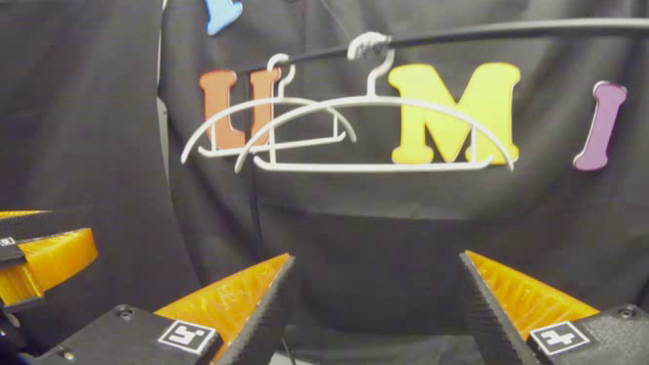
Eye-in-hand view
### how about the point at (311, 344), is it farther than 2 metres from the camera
Nope

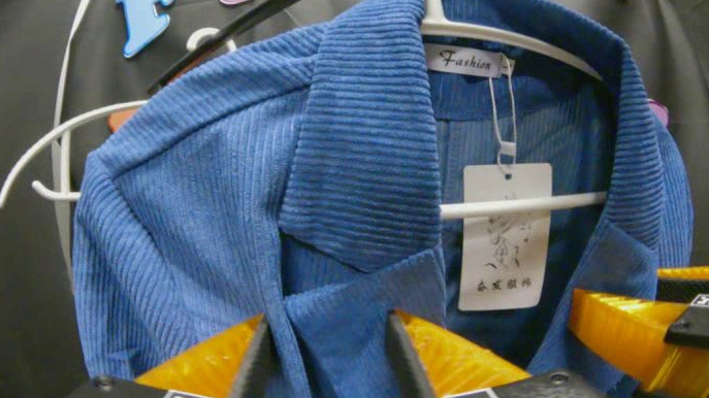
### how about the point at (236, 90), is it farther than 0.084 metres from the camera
Yep

